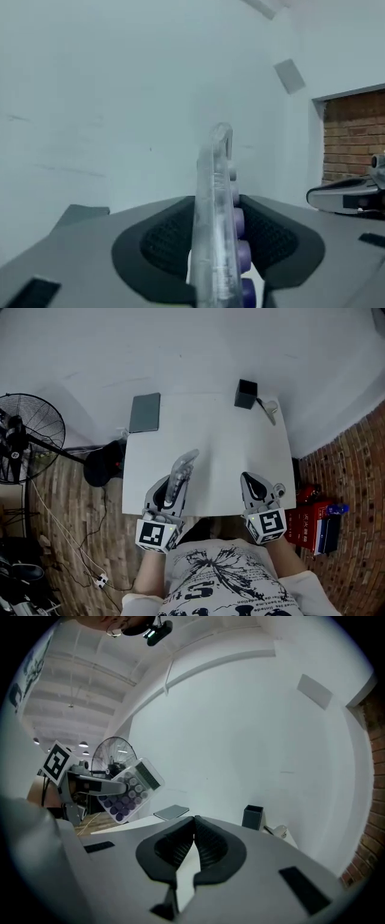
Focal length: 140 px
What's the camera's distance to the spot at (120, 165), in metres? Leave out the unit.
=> 0.539
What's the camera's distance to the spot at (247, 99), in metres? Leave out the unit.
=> 0.712
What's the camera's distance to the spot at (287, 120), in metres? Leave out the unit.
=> 0.849
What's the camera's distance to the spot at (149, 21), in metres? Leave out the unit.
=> 0.492
